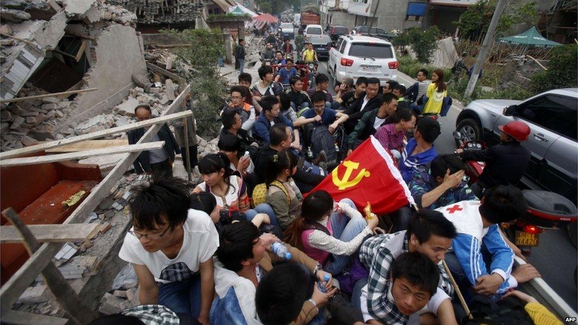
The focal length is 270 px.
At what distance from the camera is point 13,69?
451 centimetres

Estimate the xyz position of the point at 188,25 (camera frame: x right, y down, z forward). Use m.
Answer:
(-6.96, -9.47, 18.64)

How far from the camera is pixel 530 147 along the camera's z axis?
4.41 metres

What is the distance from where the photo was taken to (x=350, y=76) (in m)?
9.12

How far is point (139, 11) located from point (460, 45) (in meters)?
19.0

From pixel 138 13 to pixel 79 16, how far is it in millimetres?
12045

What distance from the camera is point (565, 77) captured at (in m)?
8.08

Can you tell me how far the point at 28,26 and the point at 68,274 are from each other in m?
4.97

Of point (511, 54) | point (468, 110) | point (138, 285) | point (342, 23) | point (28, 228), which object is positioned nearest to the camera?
point (28, 228)

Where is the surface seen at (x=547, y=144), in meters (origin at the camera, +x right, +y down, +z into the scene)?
(3.94, -0.27, 4.12)

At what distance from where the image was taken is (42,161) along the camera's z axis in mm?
2018

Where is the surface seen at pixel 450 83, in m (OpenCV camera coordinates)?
(6.89, -3.38, 11.51)

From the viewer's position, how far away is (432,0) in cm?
2541

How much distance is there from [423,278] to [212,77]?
7.04 m

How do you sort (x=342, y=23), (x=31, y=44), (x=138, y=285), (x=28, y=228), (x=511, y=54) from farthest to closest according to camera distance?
(x=342, y=23), (x=511, y=54), (x=31, y=44), (x=138, y=285), (x=28, y=228)

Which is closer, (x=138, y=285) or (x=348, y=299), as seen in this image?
(x=348, y=299)

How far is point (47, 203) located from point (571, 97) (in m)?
7.24

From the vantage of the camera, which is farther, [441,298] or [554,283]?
[554,283]

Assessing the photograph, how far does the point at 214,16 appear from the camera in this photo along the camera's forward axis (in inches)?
936

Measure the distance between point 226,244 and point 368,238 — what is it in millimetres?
1277

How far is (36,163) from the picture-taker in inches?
79.0

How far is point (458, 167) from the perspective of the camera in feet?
9.21
